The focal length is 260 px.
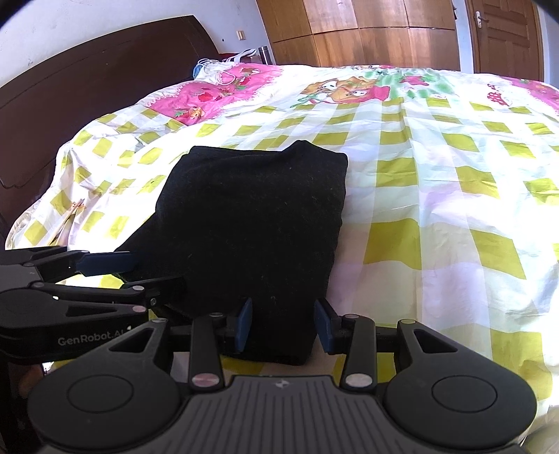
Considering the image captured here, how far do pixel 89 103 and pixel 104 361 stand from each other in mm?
1164

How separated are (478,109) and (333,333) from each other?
24.50 inches

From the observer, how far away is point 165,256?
21.5 cm

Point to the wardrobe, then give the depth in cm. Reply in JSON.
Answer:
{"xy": [367, 31], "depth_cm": 157.8}

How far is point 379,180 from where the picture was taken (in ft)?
0.952

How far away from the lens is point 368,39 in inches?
64.23

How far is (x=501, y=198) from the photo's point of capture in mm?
220

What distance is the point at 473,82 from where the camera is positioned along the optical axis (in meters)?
0.557

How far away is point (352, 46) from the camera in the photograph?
5.696 feet

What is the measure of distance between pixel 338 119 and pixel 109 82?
1017 mm

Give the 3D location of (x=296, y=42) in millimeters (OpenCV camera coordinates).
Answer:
(144, -1844, 1894)

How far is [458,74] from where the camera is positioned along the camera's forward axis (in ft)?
2.171

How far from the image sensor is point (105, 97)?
0.792 meters

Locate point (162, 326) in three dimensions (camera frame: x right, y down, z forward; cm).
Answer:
(-4.1, 2.9, 7.9)

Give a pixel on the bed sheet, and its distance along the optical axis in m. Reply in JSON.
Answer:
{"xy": [436, 182], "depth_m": 0.263}

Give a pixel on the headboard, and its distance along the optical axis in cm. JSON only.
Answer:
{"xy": [87, 80], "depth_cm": 69.6}

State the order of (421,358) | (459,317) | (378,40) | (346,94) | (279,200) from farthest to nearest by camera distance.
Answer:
(378,40), (346,94), (279,200), (459,317), (421,358)

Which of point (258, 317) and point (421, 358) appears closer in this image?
point (421, 358)

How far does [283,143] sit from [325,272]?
315 millimetres

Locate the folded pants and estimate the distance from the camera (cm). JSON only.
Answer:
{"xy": [252, 217], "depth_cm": 22.5}

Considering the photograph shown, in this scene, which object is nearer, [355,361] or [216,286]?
[355,361]
